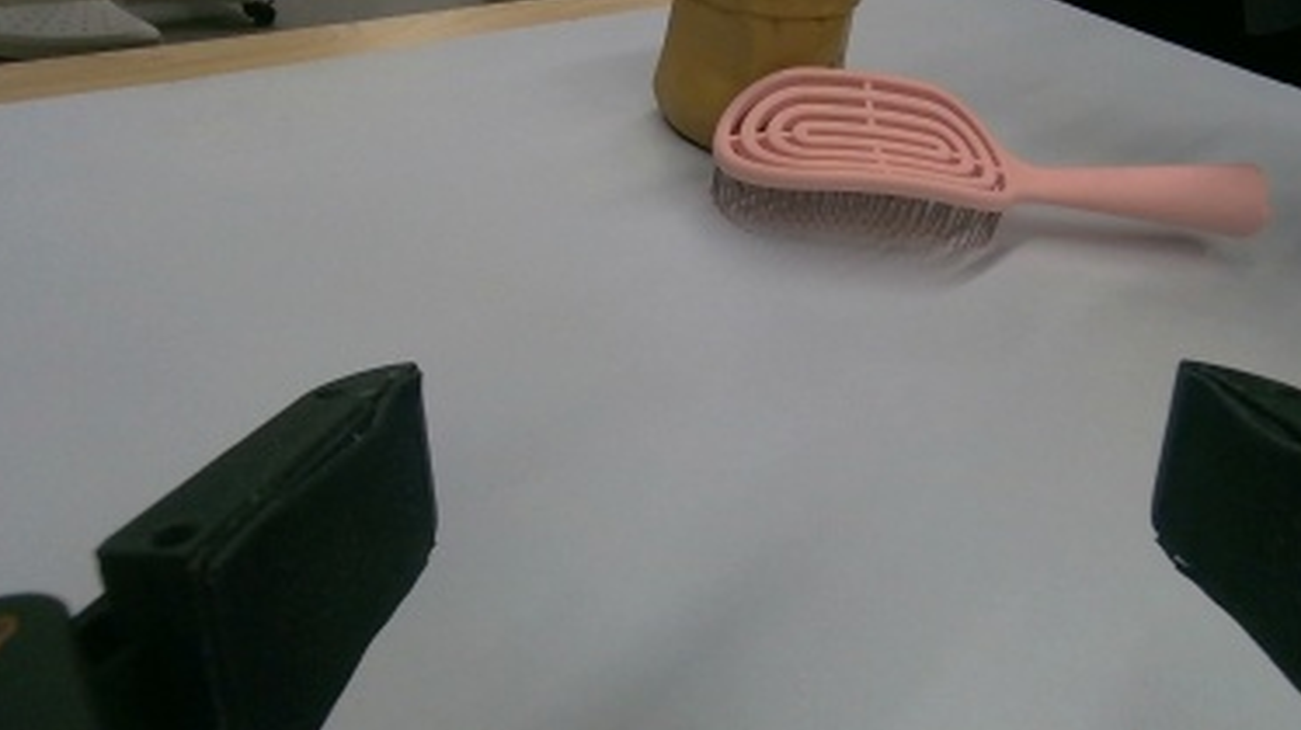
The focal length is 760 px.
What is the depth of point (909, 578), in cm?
18.0
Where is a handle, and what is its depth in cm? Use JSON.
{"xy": [1208, 196], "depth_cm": 29.7}
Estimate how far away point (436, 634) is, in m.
0.15
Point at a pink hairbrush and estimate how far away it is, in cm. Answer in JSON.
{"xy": [853, 154], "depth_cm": 26.4}
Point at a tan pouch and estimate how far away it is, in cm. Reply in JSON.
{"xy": [756, 22], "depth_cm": 29.3}
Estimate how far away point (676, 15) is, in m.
0.31
